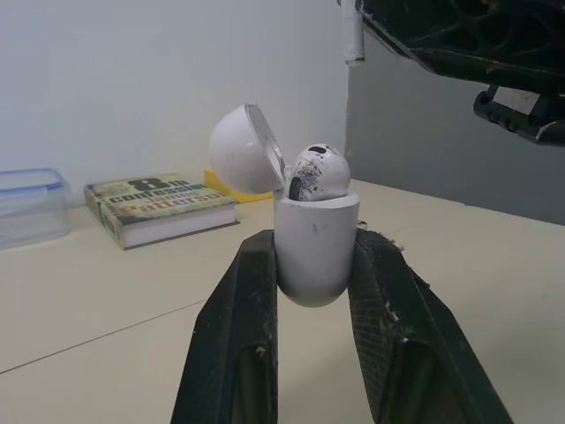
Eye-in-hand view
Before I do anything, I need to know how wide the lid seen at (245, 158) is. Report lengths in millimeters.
Close to 15mm.
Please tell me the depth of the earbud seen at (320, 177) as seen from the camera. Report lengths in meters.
The earbud seen at (320, 177) sits about 0.078m away.
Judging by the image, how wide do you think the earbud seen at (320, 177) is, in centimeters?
About 1.3cm across.
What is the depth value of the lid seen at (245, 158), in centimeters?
It's roughly 7.3cm from the lens.
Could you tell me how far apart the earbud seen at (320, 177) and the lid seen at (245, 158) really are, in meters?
Approximately 0.017m.
